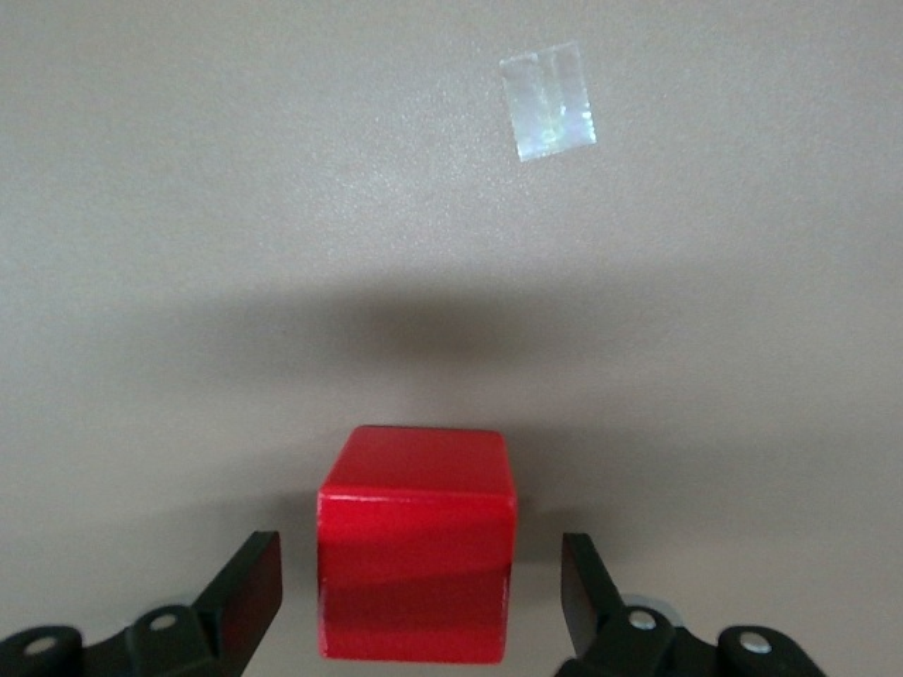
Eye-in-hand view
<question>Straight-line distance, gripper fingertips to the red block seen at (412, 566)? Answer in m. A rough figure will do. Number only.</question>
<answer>0.03</answer>
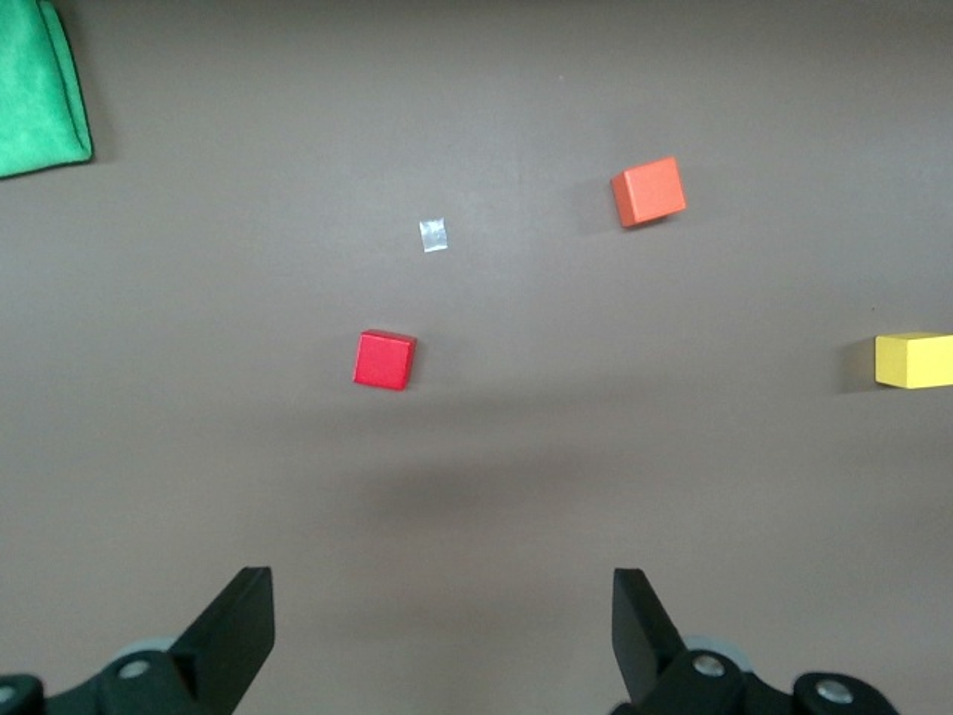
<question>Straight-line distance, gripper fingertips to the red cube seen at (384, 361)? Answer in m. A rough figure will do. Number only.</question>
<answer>0.39</answer>
